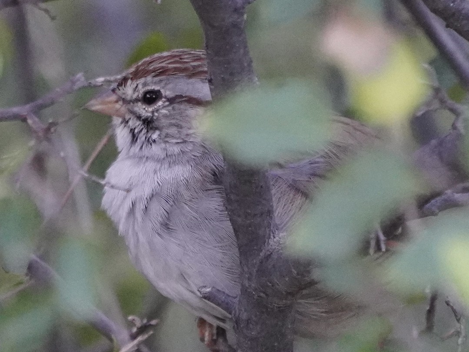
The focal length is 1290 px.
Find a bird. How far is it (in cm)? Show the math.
Position in the image: (192, 190)
Opposite edges: (113, 88), (328, 335)
Apparent size = √((328 − 113)² + (335 − 88)²) = 327 px
Real size ≈ 10.4 cm
Distance = focal length × real size / apparent size = 1290 × 10.4 / 327 = 41.0 cm
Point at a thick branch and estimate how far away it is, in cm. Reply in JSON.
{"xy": [424, 19], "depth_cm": 43.8}
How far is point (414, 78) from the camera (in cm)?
25.4
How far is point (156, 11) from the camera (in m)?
0.564
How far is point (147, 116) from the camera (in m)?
0.440
